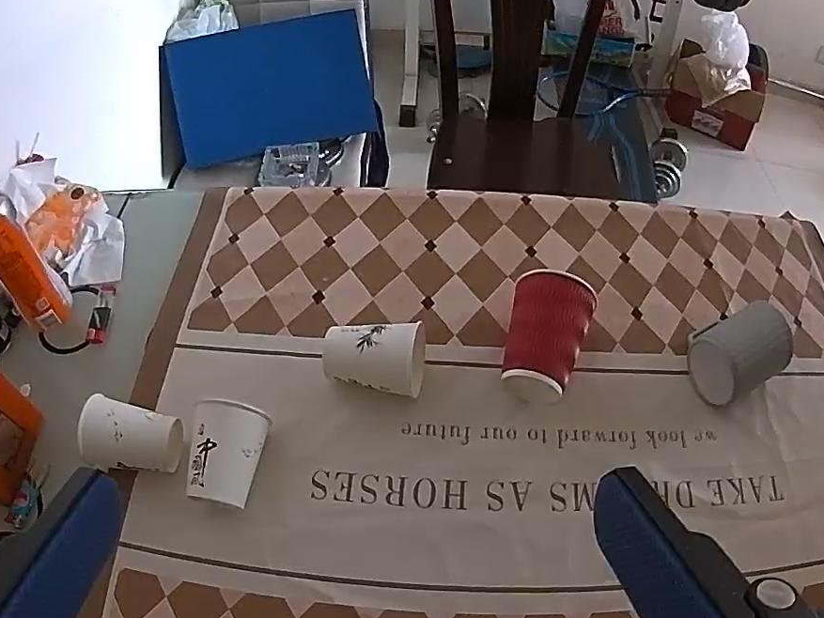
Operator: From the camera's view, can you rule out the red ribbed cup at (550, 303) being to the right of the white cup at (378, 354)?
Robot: No
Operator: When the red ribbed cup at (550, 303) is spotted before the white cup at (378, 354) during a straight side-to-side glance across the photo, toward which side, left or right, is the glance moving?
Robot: Left
